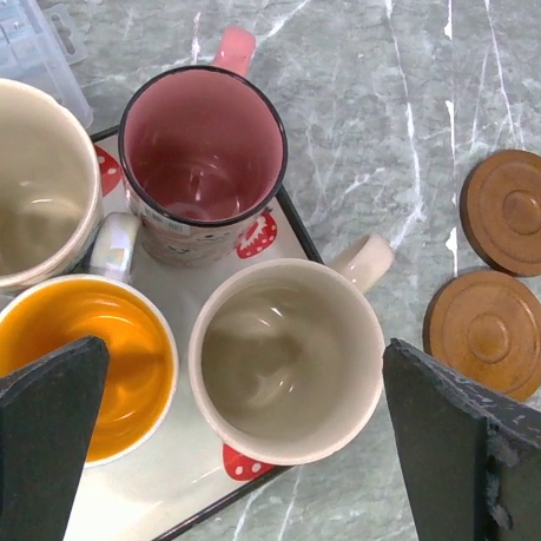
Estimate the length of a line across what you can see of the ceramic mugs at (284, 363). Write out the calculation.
Actual size ≈ 9.2 cm
Edge pixels: (276, 464), (294, 260)
Apparent size = sqrt((294 - 276)^2 + (464 - 260)^2) = 205 px
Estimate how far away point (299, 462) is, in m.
0.223
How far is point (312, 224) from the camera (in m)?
0.395
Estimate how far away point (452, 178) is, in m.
0.428
